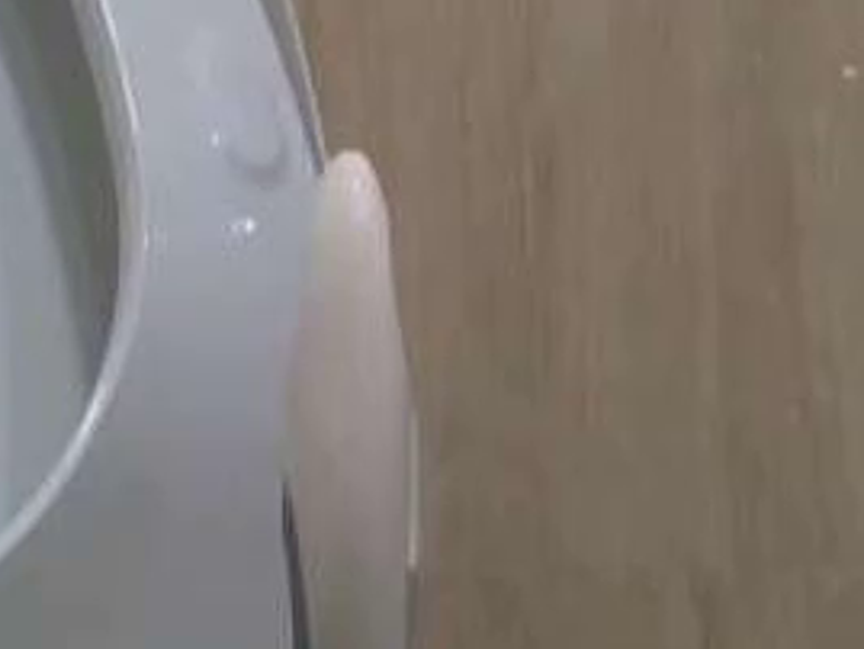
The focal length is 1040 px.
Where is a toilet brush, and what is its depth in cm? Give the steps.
Position in the image: (354, 480)
Opposite edges: (290, 496), (412, 496)
Size in the image = 412 - 290 = 122 px
Physical size ≈ 2.0 cm
Depth = focal length * physical size / size in the image = 1040 * 2.0 / 122 = 17.0 cm
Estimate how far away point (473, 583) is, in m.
0.706
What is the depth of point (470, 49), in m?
0.736
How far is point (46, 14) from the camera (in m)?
0.369
